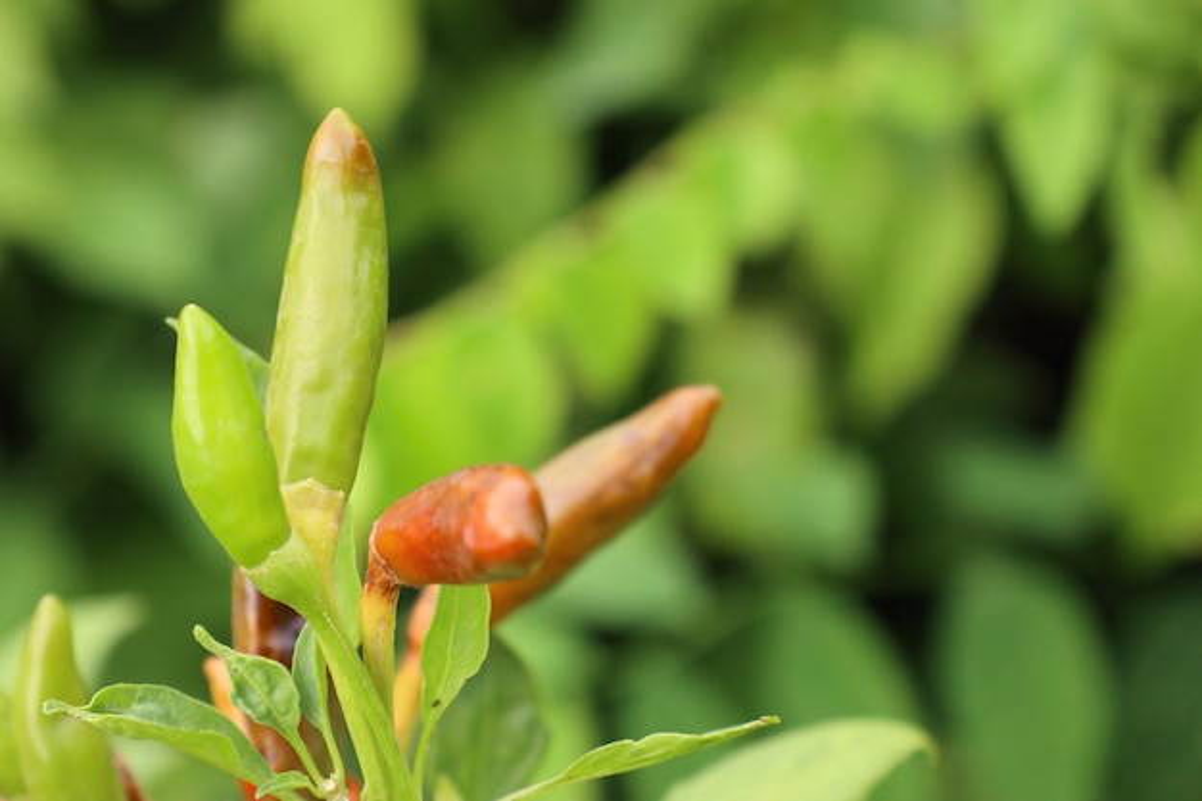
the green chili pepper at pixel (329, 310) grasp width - 1 cm.
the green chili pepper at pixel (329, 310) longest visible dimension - 3 cm.
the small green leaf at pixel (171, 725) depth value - 21 cm.
